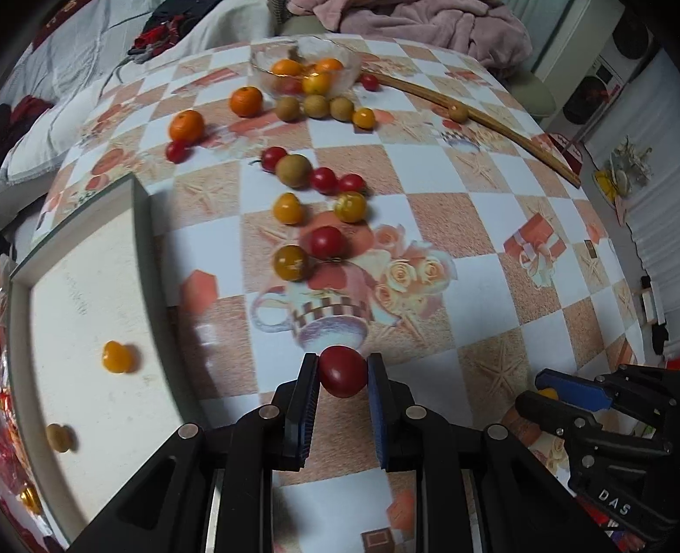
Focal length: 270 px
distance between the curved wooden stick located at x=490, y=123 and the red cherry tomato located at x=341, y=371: 34.8 centimetres
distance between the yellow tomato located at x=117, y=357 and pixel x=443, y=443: 18.3 centimetres
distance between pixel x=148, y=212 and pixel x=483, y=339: 28.1 centimetres
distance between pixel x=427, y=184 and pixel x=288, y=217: 12.5 centimetres
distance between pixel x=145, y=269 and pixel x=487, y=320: 24.0 centimetres
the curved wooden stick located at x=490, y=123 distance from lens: 26.6 centimetres
